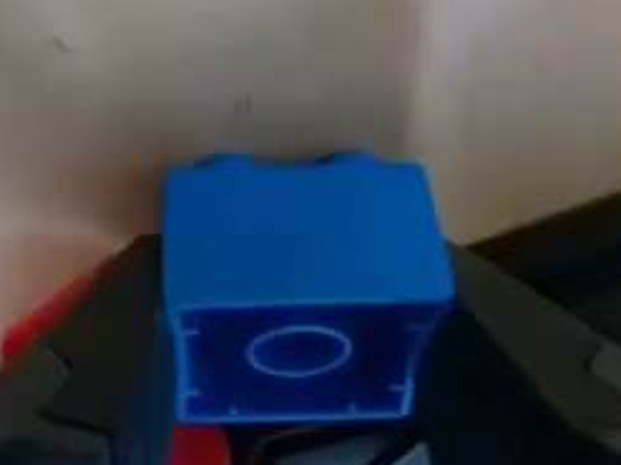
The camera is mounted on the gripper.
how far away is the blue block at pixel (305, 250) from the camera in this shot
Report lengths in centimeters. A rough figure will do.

9

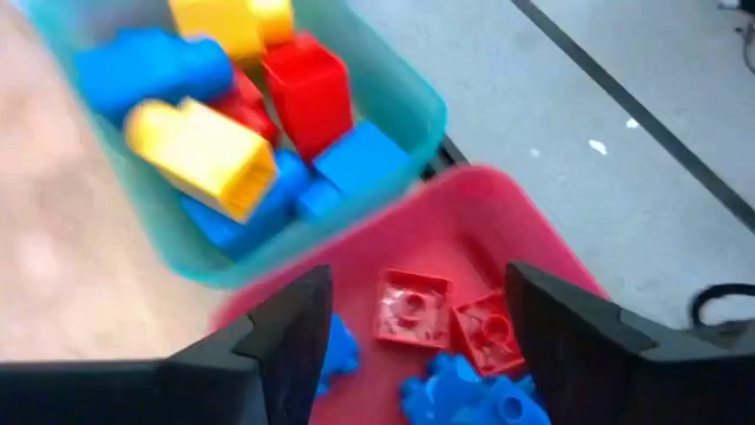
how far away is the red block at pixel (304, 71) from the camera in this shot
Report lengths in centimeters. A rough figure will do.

17

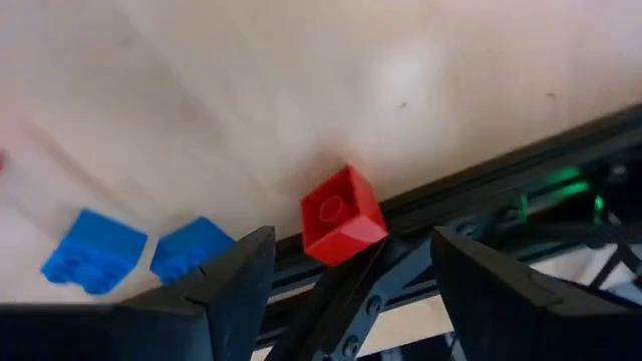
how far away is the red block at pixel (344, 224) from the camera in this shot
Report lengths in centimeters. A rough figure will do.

13

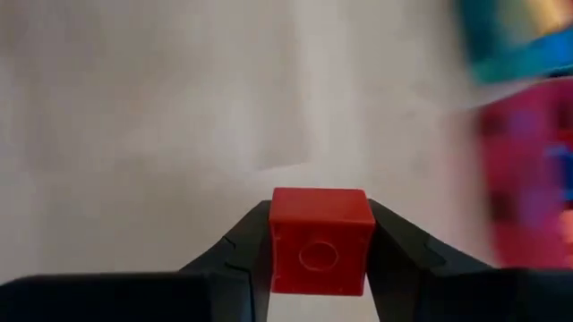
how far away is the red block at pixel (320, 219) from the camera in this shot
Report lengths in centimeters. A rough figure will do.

8

